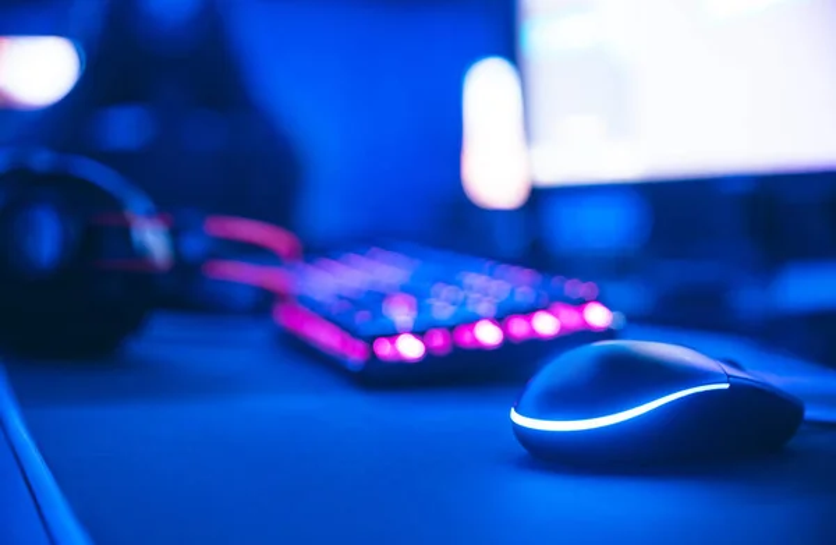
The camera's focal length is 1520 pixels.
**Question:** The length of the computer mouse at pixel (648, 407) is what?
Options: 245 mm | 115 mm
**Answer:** 115 mm

